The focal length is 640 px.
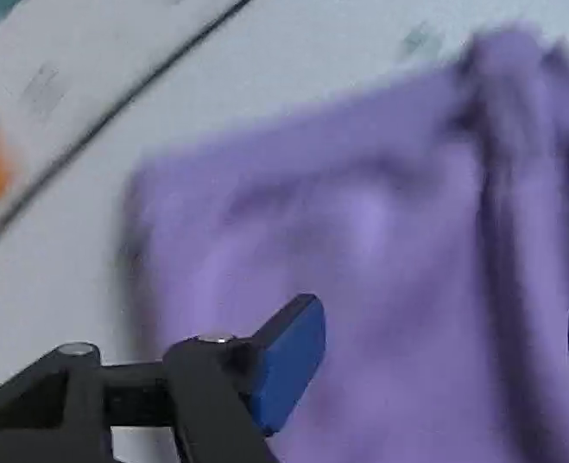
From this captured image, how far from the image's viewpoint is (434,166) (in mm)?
291

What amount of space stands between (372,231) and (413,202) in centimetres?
2.4

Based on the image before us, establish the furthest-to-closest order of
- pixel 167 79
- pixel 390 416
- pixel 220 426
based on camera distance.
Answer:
pixel 167 79 → pixel 390 416 → pixel 220 426

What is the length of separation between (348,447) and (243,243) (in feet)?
0.33

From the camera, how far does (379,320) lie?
26.8 cm

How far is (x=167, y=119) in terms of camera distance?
13.26 inches

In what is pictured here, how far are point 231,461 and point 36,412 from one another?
0.116ft

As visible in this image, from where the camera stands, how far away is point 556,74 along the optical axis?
0.30 meters

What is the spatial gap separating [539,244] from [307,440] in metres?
0.13

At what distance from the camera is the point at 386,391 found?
259 mm

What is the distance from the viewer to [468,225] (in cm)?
28.1

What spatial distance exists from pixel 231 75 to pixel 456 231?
15.3cm

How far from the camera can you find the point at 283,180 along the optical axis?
0.984 feet

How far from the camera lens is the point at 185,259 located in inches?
11.07

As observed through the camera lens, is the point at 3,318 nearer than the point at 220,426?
No

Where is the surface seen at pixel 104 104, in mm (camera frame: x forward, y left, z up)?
(343, 102, 67)

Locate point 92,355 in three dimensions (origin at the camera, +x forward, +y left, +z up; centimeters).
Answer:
(10.5, 3.3, -2.1)

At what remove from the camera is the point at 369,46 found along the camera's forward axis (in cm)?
35.1

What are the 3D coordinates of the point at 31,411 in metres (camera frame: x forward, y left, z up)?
(0.090, 0.039, -0.027)

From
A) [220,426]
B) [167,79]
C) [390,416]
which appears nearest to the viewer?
[220,426]

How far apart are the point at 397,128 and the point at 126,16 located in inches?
7.24

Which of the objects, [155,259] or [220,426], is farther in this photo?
[155,259]

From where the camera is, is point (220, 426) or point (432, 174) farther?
point (432, 174)
